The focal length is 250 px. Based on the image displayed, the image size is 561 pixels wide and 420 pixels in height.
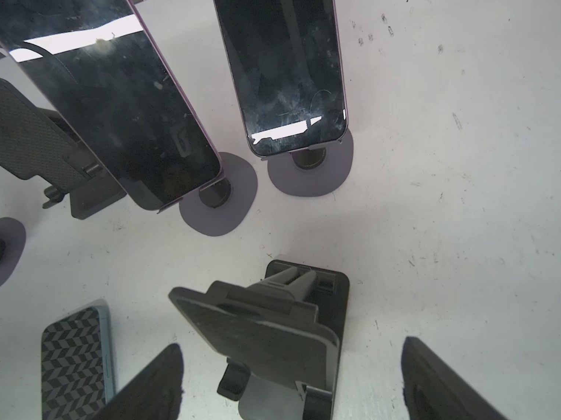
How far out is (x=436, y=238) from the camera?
0.191 metres

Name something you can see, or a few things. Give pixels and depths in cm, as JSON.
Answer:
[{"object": "black stand", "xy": [261, 337], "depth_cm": 9.9}]

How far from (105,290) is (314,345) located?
0.818 ft

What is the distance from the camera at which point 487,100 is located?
0.706 feet

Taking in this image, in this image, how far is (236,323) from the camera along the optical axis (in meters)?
0.096

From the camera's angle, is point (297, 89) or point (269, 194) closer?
point (297, 89)

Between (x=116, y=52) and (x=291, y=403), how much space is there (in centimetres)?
24.2

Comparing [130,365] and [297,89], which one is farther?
[130,365]

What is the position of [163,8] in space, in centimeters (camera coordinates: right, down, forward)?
(-17.0, -27.4, 36.8)

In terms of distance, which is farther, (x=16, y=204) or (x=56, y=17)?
(x=16, y=204)

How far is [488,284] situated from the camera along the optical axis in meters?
0.174

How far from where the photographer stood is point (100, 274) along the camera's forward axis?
25.5 centimetres

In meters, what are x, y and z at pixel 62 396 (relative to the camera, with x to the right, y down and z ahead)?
(-0.197, 0.157, 0.219)

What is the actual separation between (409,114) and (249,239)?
182mm

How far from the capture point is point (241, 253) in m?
0.225

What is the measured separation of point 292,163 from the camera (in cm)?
24.0

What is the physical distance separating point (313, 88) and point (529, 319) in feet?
0.667

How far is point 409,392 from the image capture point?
0.084 m
